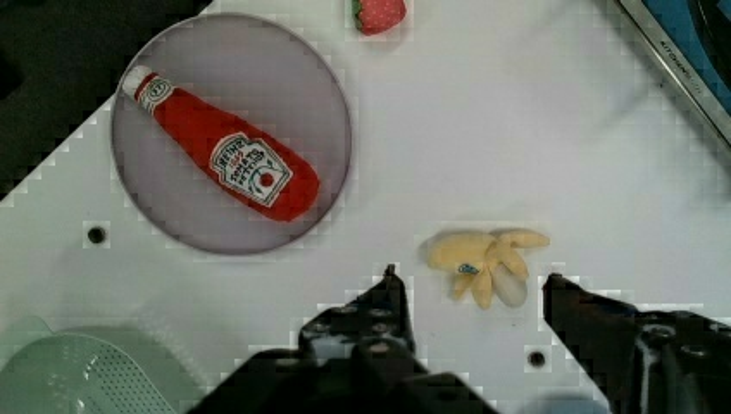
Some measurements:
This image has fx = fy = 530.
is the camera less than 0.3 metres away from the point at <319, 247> no
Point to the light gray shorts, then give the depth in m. I can't spot any light gray shorts.
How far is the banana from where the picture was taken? It's about 0.563 metres away.
